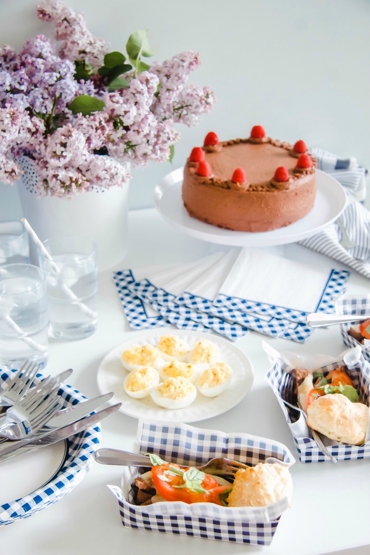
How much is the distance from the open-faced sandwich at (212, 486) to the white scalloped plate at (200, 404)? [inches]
They're about 6.3 inches apart.
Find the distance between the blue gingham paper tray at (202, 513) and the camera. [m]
It's about 0.845 meters away.
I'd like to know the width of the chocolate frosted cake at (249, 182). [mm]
I'd estimate 198 millimeters.
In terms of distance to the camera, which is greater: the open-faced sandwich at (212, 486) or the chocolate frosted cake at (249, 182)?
The chocolate frosted cake is farther.
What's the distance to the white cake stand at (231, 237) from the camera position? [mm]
1253 millimeters or so.
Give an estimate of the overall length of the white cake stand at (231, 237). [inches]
It's about 10.8 inches long.
